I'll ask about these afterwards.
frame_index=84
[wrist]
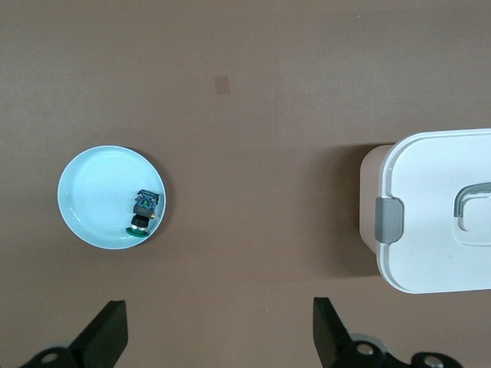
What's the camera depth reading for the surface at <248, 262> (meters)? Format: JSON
{"answer_m": 0.598}

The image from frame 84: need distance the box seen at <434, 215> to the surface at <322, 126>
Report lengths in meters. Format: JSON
{"answer_m": 0.232}

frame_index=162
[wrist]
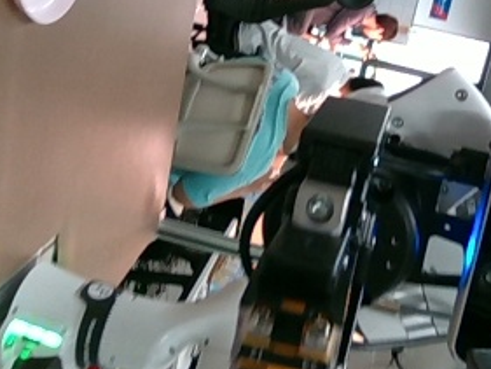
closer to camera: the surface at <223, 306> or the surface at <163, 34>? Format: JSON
{"answer": "surface at <223, 306>"}

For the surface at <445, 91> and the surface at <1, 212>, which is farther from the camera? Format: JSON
{"answer": "surface at <1, 212>"}

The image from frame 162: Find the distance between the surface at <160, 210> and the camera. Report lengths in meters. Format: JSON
{"answer_m": 1.776}

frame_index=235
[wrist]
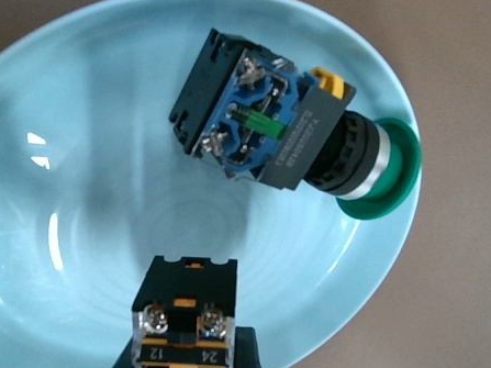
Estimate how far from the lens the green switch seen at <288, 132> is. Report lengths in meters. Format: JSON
{"answer_m": 0.123}

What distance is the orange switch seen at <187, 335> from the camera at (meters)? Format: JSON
{"answer_m": 0.121}

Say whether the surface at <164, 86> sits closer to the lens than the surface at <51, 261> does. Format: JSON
{"answer": true}

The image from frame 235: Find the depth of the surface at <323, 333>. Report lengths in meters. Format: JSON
{"answer_m": 0.211}

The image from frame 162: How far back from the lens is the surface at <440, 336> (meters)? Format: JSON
{"answer_m": 0.427}

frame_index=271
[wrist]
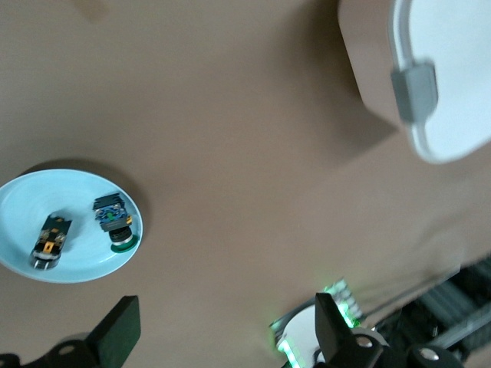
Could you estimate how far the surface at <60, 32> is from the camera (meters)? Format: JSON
{"answer_m": 0.308}

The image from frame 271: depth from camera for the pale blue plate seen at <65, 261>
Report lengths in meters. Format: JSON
{"answer_m": 0.439}

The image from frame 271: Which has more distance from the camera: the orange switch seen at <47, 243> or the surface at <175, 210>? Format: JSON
{"answer": "surface at <175, 210>"}

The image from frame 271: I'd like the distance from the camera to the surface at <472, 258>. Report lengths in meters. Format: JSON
{"answer_m": 0.783}

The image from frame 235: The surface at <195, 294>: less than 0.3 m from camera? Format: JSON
{"answer": true}

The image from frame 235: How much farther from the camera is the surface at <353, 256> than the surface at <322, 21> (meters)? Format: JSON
{"answer_m": 0.080}

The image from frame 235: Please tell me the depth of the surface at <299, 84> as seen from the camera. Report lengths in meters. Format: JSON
{"answer_m": 0.121}

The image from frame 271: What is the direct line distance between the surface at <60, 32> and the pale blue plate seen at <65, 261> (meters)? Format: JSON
{"answer_m": 0.311}

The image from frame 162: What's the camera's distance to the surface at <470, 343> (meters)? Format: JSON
{"answer_m": 0.282}

